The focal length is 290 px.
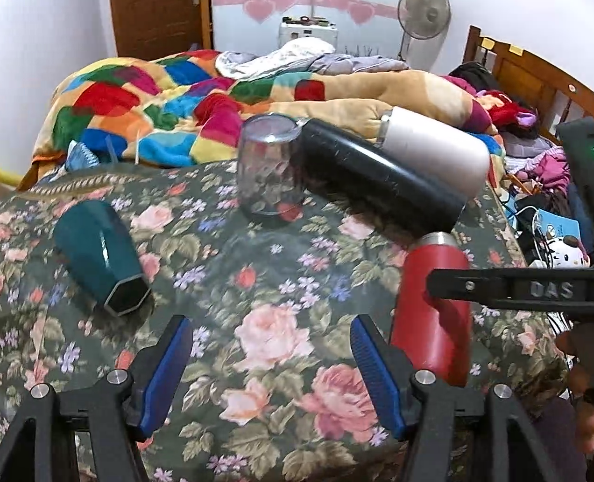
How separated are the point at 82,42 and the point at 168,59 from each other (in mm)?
1585

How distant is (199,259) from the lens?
0.251m

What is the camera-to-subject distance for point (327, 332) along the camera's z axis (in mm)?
215

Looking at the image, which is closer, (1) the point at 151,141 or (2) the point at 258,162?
(2) the point at 258,162

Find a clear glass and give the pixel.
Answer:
[269,170]

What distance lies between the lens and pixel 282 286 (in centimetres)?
23.9

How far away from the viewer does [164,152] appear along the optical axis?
0.508 metres

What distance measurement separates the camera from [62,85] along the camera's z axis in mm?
632

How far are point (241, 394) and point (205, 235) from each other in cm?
15.4

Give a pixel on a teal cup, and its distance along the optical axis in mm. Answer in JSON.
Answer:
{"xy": [103, 254], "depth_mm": 179}

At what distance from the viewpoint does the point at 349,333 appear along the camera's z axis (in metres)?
0.216

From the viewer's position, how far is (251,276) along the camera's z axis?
243 millimetres

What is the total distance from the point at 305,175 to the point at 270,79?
0.561 metres

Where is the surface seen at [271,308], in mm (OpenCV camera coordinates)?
(-20, 54, 226)

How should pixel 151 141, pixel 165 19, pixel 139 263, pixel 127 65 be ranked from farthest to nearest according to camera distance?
1. pixel 165 19
2. pixel 127 65
3. pixel 151 141
4. pixel 139 263

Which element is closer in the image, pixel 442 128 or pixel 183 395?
pixel 183 395

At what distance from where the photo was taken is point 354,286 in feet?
0.801

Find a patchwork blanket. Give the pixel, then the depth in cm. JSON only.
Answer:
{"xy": [178, 105], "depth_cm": 67.9}

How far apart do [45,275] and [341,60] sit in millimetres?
871

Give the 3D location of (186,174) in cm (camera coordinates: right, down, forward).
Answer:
(-13.4, -8.3, 32.7)
